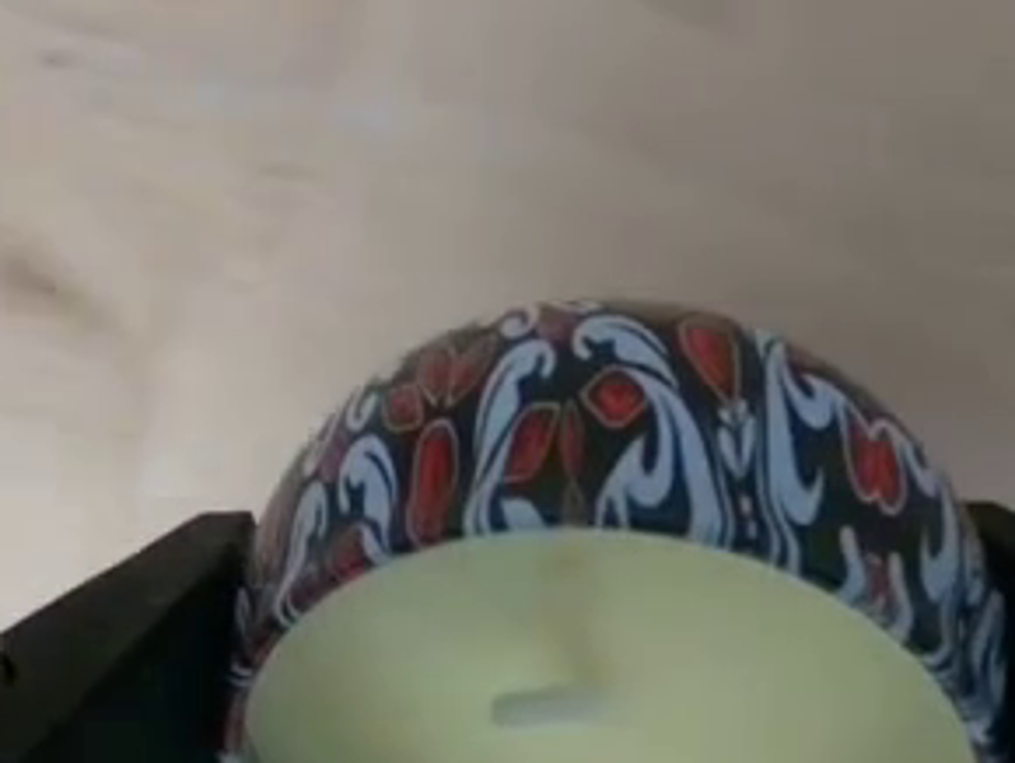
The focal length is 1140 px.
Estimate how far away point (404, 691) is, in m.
0.083
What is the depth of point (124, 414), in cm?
16.2
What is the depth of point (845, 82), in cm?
11.2
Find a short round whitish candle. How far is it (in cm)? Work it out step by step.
Position in the image: (621, 680)
Edges: (239, 637), (999, 637)
Span in the image = 999 − 239 = 760 px
Real span ≈ 5.4 cm
Depth = focal length × real span / span in the image = 1140 × 5.4 / 760 = 8.1 cm
